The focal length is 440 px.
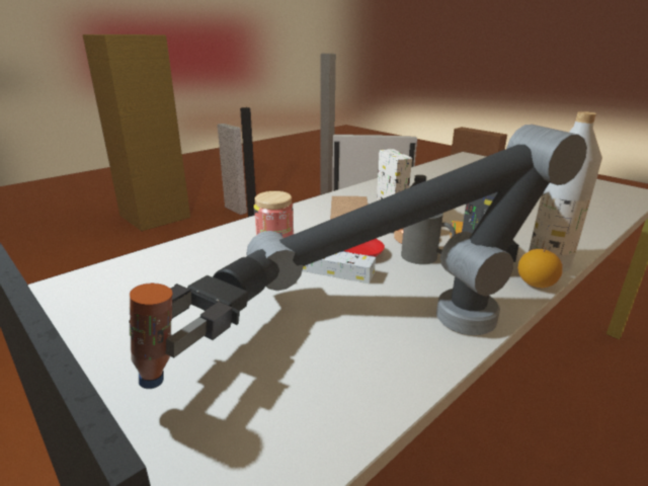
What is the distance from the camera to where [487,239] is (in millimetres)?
678

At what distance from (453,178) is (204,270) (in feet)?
1.71

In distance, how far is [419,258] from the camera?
3.046 feet

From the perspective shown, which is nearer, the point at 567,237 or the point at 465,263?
the point at 465,263

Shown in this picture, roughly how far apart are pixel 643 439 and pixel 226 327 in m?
1.73

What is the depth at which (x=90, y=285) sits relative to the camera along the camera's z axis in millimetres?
851

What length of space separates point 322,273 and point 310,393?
32.3 centimetres

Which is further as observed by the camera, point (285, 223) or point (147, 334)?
point (285, 223)

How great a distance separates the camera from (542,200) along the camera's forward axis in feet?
2.92

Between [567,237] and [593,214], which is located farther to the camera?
[593,214]

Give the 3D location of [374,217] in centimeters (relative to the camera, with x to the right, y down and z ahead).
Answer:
(7.9, -4.1, 70.0)

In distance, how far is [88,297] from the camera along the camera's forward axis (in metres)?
0.81

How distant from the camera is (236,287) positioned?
2.092ft

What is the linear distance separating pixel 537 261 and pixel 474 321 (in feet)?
0.71

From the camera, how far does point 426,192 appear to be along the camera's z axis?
0.69 meters

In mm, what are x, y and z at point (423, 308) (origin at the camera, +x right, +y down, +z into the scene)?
(178, 116, 786)

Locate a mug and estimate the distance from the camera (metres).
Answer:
[423, 240], 0.910 metres

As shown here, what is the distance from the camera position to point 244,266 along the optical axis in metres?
0.66

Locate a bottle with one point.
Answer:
(568, 201)
